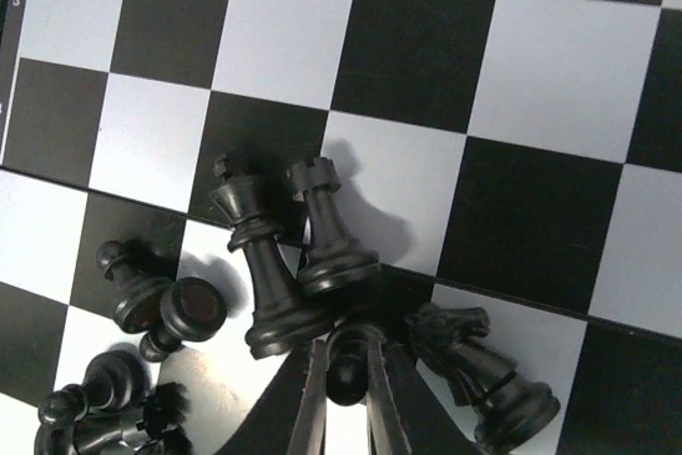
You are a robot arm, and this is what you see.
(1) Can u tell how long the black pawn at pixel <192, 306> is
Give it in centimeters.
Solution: Approx. 2.0 cm
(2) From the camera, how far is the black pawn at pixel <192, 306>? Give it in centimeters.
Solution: Approx. 11.0 cm
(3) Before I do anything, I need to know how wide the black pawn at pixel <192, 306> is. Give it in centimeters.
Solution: Approx. 1.2 cm
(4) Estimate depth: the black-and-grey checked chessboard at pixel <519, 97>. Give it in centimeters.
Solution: Approx. 10.2 cm
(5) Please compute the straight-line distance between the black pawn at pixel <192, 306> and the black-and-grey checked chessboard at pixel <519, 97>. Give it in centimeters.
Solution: Approx. 8.5 cm
